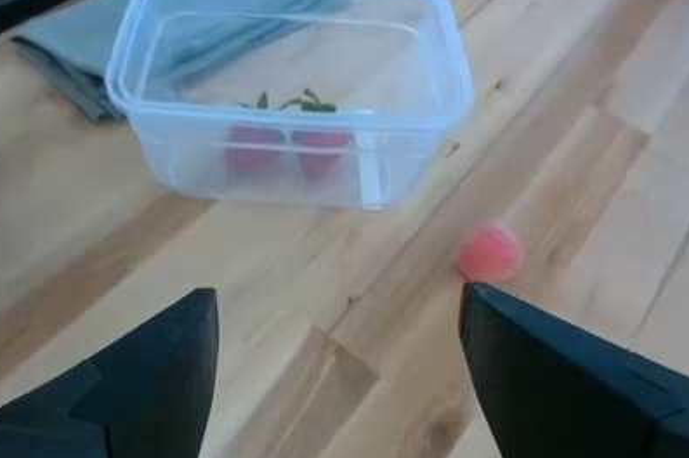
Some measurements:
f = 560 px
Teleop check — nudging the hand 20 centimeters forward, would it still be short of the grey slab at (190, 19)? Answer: yes
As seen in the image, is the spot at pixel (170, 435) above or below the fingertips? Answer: below
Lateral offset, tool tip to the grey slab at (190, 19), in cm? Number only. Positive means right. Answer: -6.9
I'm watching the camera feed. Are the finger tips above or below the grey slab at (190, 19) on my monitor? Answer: below
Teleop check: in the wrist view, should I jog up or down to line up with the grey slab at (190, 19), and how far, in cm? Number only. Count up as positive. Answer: 4.9
